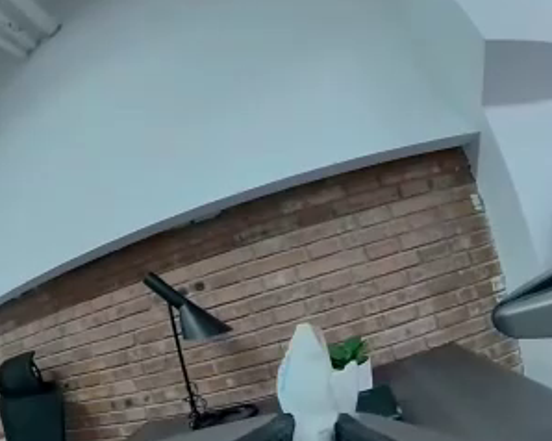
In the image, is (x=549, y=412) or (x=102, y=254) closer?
(x=549, y=412)

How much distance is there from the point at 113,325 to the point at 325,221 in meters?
0.93

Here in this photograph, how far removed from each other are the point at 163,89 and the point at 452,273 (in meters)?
1.25

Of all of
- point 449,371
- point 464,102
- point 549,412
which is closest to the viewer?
point 549,412

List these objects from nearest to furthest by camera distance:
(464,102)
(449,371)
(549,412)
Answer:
1. (549,412)
2. (449,371)
3. (464,102)

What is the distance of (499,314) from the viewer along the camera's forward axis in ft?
0.51

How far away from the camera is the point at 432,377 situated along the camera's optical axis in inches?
23.83

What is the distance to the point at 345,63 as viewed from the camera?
0.93m

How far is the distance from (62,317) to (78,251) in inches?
15.85

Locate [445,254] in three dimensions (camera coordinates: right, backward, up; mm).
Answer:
(592, -865, -105)

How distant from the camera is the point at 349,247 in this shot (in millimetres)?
931

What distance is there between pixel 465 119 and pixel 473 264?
0.51 meters

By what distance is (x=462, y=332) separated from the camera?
792 mm

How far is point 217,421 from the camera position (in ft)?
2.41

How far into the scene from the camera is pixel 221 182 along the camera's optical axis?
906mm

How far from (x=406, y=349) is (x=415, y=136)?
0.72 m

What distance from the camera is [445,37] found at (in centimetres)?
81.3

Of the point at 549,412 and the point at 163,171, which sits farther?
the point at 163,171

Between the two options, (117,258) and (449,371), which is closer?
(449,371)

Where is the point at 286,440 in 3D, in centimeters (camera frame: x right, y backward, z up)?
(0.1, -8.3, -7.9)

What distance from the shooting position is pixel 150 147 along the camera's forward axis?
38.76 inches

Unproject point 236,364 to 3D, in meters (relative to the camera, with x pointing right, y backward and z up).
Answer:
(-0.154, -0.908, -0.501)

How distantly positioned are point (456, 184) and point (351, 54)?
0.61 m
